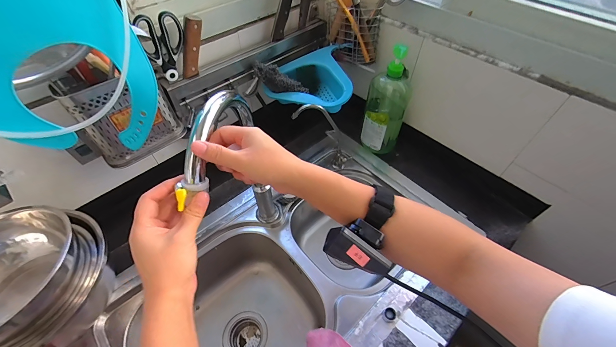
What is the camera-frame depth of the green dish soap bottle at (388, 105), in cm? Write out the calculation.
Edge pixels: (401, 43), (373, 153)
Real size across the line of sight ~ 28.9 cm
Size in the image = sqrt((401 - 373)**2 + (153 - 43)**2) = 114 px
Focal length ~ 270 px
Distance from the camera = focal length * real size / size in the image = 270 * 28.9 / 114 = 68.4 cm
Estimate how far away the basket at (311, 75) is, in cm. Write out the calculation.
Edge pixels: (263, 87), (353, 87)
Real size across the line of sight ~ 23.1 cm
Size in the image = 353 - 263 = 90 px
Distance from the camera = focal length * real size / size in the image = 270 * 23.1 / 90 = 69.3 cm
